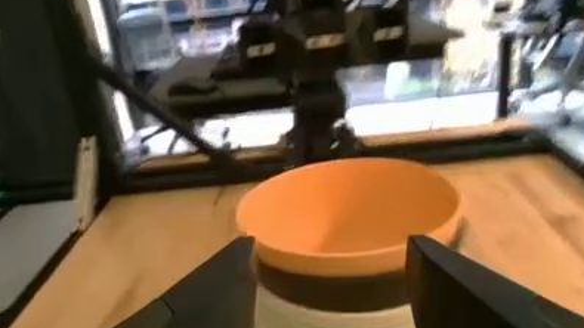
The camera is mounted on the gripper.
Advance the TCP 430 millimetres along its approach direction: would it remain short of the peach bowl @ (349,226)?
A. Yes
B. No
B. No
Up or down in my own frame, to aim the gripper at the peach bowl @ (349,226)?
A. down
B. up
A. down
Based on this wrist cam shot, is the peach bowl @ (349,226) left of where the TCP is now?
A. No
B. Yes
A. No
